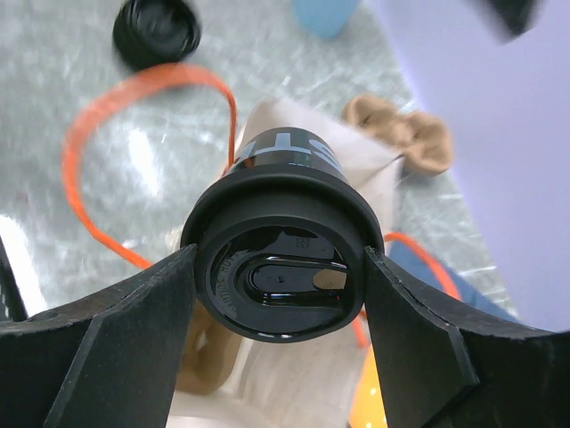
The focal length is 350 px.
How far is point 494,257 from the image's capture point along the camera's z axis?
2.214 feet

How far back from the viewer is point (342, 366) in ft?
0.757

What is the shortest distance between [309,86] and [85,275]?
447mm

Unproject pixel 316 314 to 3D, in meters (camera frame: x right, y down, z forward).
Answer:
(0.011, 0.044, 0.149)

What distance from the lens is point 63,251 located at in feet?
1.305

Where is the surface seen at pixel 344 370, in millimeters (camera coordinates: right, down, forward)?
(34, 103, 227)

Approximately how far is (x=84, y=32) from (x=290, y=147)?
0.470 meters

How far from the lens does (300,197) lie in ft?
0.428

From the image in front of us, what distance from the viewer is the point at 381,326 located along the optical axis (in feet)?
0.386

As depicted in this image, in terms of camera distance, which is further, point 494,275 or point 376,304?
point 494,275

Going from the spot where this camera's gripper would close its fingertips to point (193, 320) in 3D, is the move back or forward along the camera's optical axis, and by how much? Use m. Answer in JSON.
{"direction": "forward", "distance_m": 0.281}

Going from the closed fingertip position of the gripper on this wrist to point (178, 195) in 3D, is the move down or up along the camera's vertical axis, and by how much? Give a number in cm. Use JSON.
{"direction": "up", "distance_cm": 4.0}

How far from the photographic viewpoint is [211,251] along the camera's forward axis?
0.433 feet

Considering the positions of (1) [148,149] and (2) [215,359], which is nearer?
(2) [215,359]

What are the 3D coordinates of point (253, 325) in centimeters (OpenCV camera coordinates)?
(-1.7, 5.0, 15.5)

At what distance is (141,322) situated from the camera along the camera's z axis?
0.309 ft

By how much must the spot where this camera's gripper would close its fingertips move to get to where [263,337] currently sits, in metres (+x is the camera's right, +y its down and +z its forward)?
(-0.008, 0.038, 0.009)

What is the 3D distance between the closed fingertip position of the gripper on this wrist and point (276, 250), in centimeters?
1.3

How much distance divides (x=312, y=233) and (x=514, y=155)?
596 millimetres

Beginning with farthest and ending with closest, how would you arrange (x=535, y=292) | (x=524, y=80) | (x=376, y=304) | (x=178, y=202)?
(x=535, y=292)
(x=524, y=80)
(x=178, y=202)
(x=376, y=304)

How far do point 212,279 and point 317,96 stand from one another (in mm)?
526

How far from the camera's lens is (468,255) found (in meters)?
0.653

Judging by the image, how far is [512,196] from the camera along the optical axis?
2.007 feet

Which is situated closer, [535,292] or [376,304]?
[376,304]

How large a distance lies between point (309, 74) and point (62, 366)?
61.9 centimetres

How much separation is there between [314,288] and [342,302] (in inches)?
0.51

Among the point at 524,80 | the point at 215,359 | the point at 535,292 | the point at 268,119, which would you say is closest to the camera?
the point at 268,119
